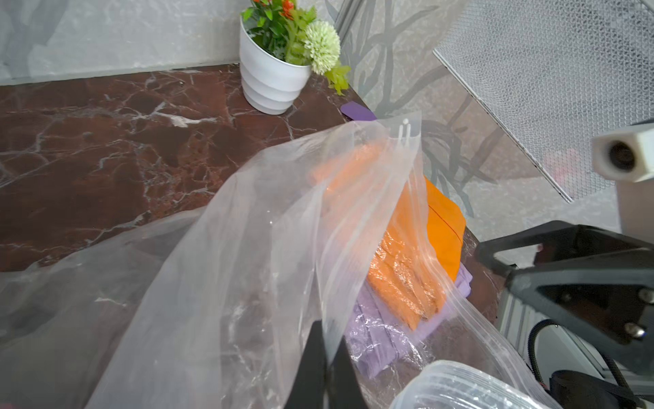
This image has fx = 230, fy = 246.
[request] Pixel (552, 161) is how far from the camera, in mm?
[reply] 384 mm
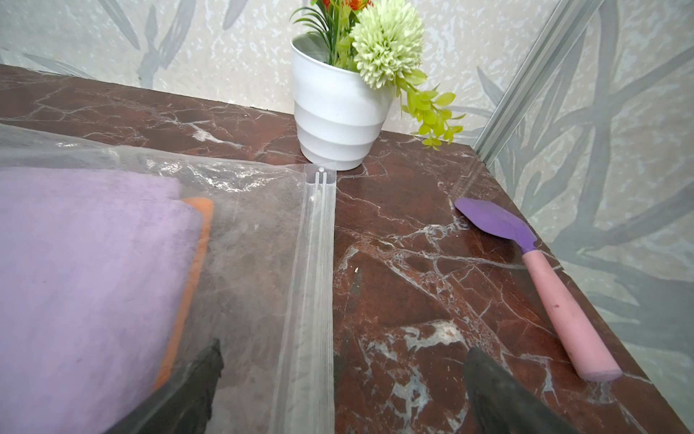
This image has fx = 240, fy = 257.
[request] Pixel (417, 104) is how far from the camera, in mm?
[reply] 225 mm
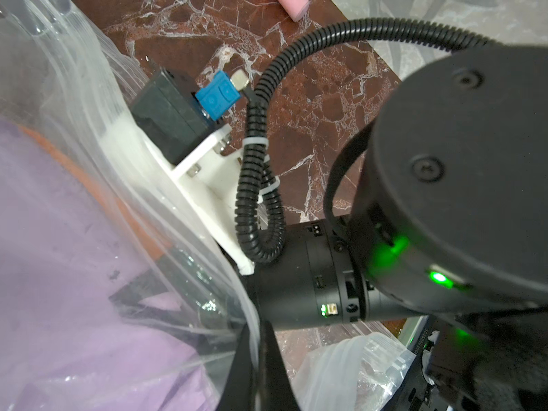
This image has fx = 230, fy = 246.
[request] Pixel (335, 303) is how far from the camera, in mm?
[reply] 114 mm
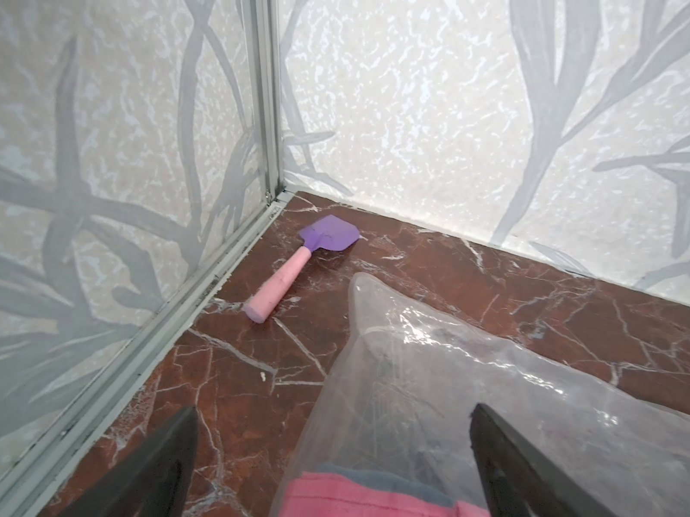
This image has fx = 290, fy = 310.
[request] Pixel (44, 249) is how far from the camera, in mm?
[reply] 224 mm
